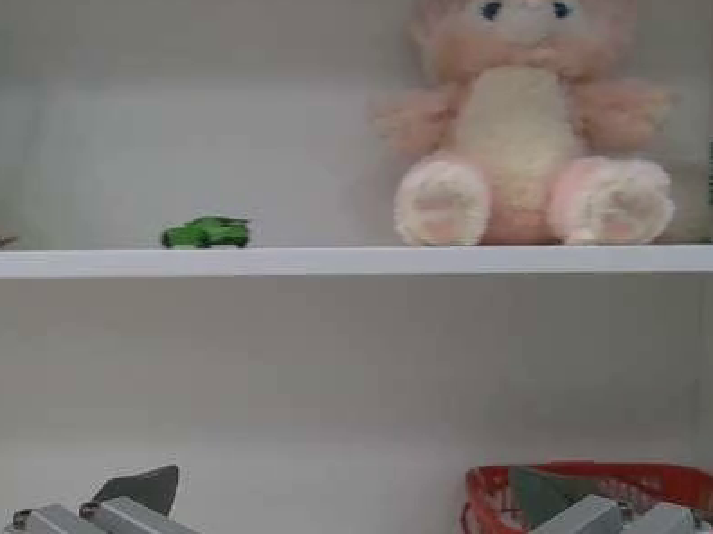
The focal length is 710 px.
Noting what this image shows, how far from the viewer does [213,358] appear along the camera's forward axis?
719 millimetres

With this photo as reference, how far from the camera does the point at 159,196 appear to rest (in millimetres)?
707

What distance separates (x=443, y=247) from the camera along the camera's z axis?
19.31 inches

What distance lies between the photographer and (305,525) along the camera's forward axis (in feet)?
2.396

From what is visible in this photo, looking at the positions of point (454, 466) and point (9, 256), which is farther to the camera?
point (454, 466)

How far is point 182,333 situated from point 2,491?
0.853 ft

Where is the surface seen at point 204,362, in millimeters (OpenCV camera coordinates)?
(-158, 99, 719)

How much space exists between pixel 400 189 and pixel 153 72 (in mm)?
318

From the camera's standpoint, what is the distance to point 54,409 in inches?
28.00

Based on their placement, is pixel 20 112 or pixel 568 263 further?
pixel 20 112

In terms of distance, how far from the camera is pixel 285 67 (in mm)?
711

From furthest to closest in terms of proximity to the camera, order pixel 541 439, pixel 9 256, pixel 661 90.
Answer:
pixel 541 439, pixel 661 90, pixel 9 256

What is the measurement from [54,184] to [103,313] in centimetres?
13.9

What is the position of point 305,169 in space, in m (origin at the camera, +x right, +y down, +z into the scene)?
(-0.052, -0.097, 0.715)

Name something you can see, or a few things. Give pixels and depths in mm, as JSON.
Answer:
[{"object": "pink plush", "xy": [523, 99], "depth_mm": 602}]

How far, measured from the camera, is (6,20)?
692 millimetres

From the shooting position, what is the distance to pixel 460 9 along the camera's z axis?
0.641 m

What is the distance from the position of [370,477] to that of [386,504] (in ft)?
0.112
